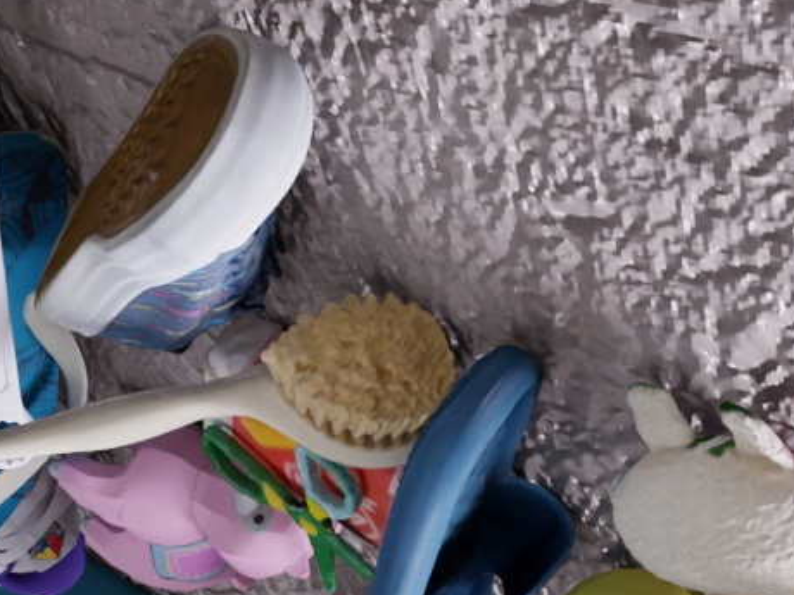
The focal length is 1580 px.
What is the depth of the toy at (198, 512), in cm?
82.3
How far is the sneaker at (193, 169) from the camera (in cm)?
59.8
